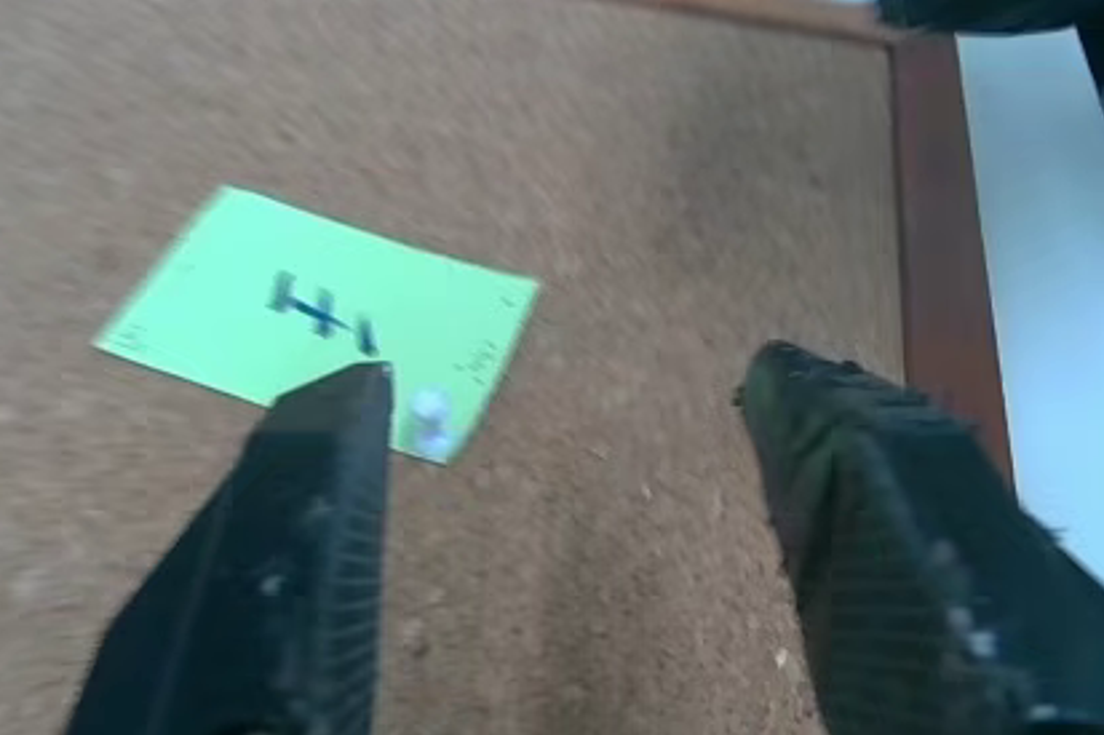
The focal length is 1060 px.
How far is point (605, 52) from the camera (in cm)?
27.5
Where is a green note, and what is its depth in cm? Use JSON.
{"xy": [265, 298], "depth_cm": 21.0}
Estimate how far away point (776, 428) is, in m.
0.10
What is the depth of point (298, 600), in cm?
6.9
